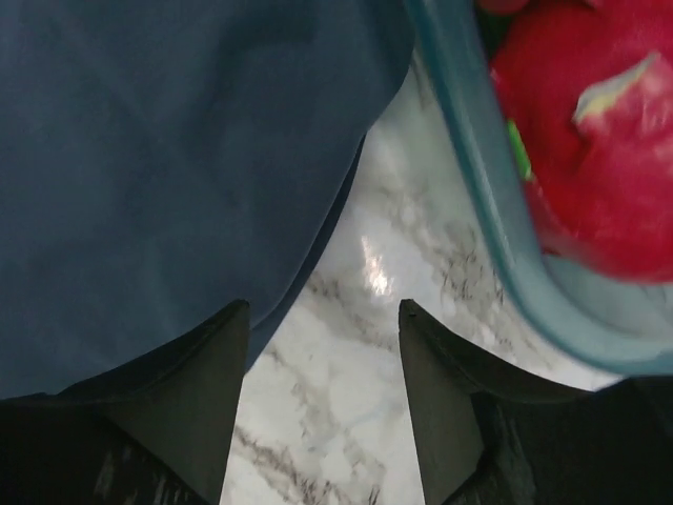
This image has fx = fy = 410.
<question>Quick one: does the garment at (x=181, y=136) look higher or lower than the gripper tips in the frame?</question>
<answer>higher</answer>
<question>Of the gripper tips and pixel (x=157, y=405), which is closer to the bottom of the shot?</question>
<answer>pixel (x=157, y=405)</answer>
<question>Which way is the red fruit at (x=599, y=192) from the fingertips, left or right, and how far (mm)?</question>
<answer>84 mm to the right</answer>
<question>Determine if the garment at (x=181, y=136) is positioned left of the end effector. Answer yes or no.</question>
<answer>yes</answer>
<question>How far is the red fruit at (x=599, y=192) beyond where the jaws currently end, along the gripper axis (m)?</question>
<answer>~0.012 m</answer>
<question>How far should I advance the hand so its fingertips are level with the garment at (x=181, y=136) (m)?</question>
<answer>~0.073 m</answer>
